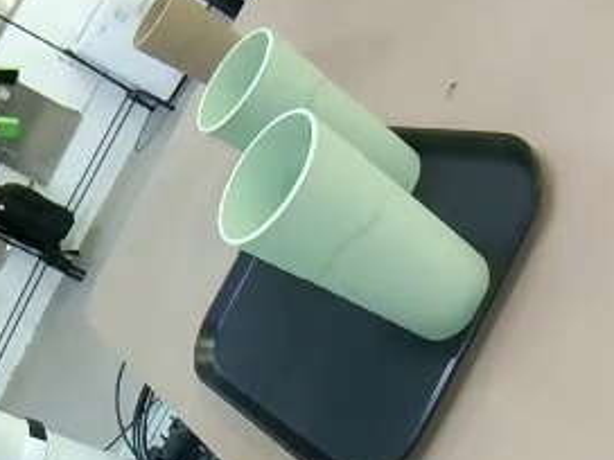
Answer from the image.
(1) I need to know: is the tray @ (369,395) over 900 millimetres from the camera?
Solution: No.
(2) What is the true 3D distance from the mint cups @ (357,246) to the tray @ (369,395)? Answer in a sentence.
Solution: The straight-line distance between the mint cups @ (357,246) and the tray @ (369,395) is 146 millimetres.
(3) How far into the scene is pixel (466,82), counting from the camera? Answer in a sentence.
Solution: Pixel (466,82) sits 649 millimetres from the camera.
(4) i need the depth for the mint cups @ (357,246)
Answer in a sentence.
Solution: Seen from the camera, the mint cups @ (357,246) lies at a depth of 454 millimetres.
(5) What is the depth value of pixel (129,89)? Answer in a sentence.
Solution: In camera coordinates, pixel (129,89) has a depth of 4325 millimetres.
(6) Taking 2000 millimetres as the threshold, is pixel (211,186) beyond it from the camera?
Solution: No.
